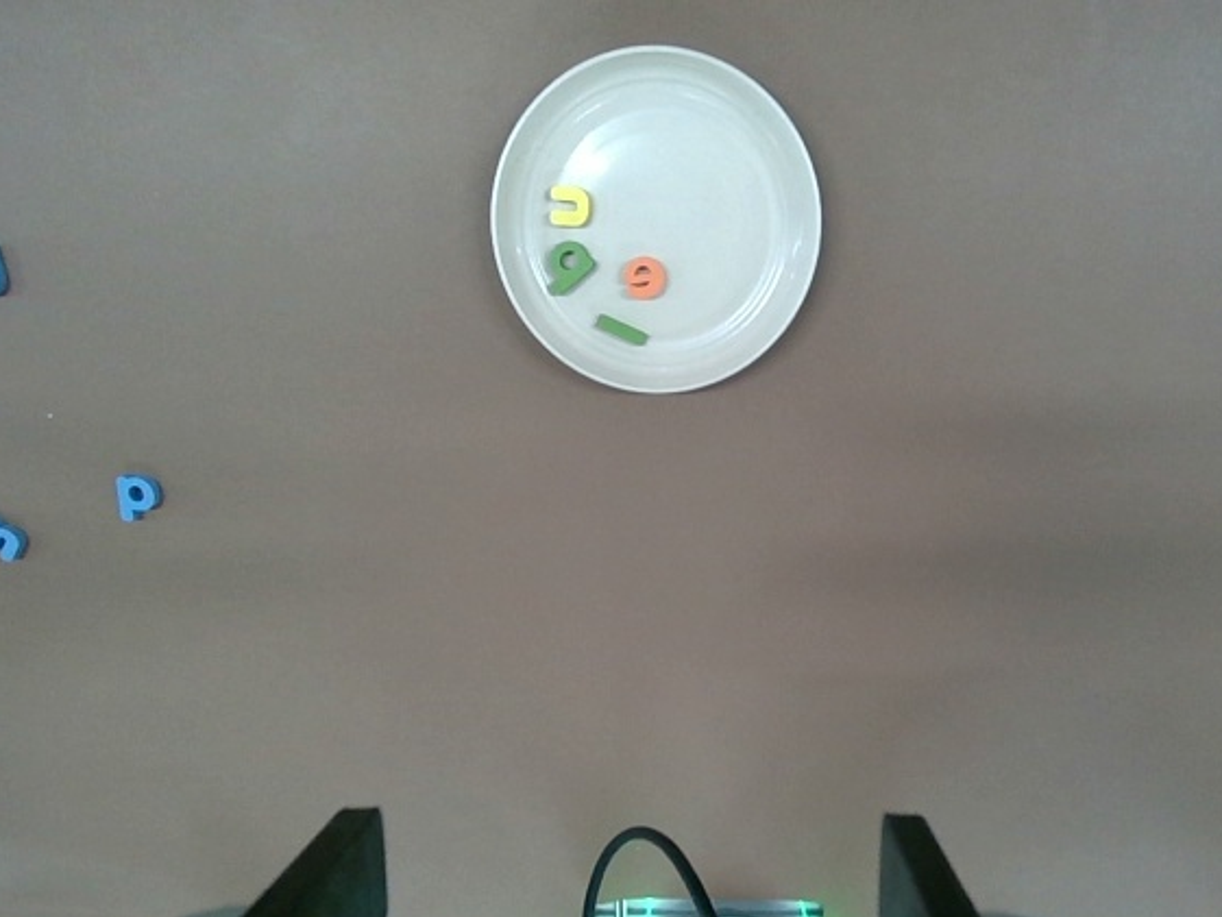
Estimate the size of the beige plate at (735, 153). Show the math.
Physical size ≈ 19.9 cm
Opposite edges: (655, 46), (655, 393)
Size in pixels = 393 - 46 = 347 px
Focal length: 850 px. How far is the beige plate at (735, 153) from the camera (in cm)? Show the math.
Distance = focal length * physical size / size in pixels = 850 * 19.9 / 347 = 48.7 cm
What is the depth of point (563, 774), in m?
0.67
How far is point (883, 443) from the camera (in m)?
0.58
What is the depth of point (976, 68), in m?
0.50
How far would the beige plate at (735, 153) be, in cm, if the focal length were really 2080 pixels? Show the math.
Distance = focal length * physical size / size in pixels = 2080 * 19.9 / 347 = 119.3 cm
